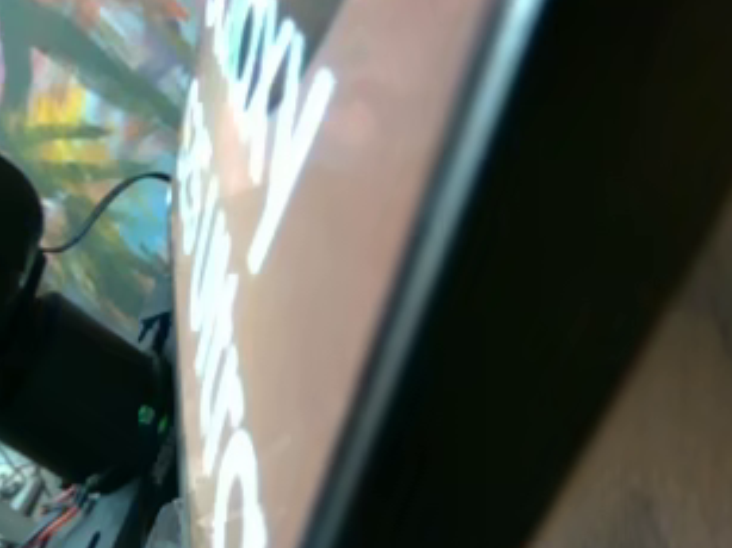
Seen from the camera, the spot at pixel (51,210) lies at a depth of 128cm.
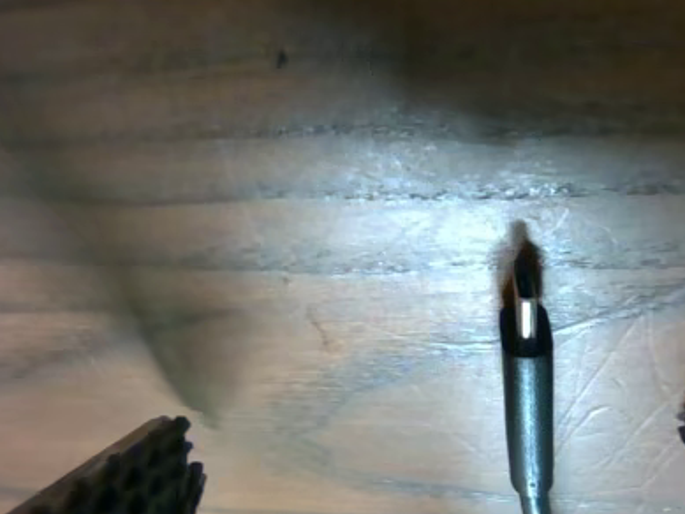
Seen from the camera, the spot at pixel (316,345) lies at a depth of 9cm.
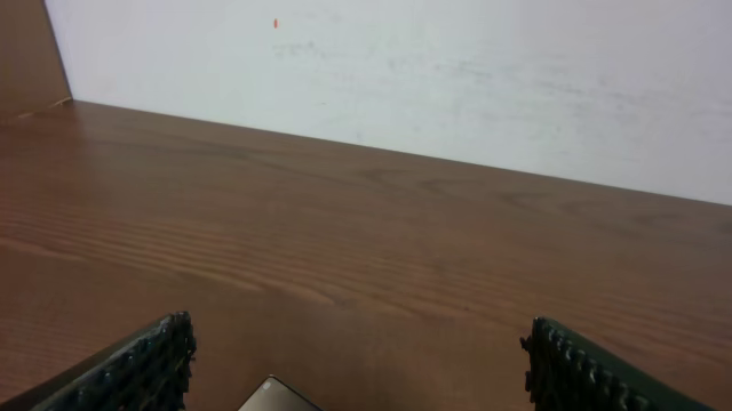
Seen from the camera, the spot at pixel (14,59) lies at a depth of 52cm.
